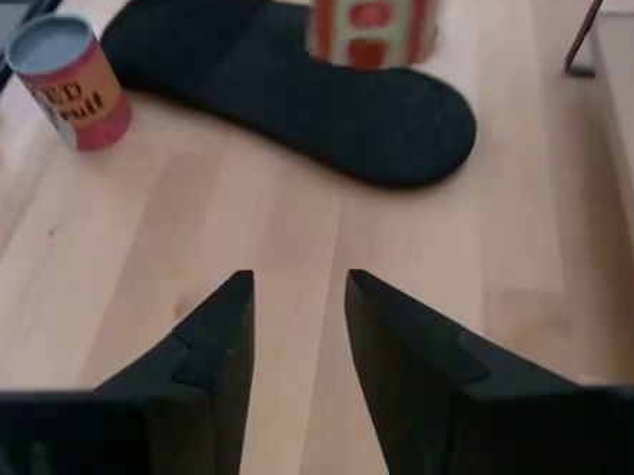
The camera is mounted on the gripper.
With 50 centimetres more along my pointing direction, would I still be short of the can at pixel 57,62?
No.

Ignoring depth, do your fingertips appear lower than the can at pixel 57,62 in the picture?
Yes.

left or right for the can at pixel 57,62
Easy: left.

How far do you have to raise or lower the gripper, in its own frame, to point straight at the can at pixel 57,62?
Move 4.4 centimetres up.

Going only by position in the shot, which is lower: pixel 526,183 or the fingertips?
The fingertips are lower in the shot.

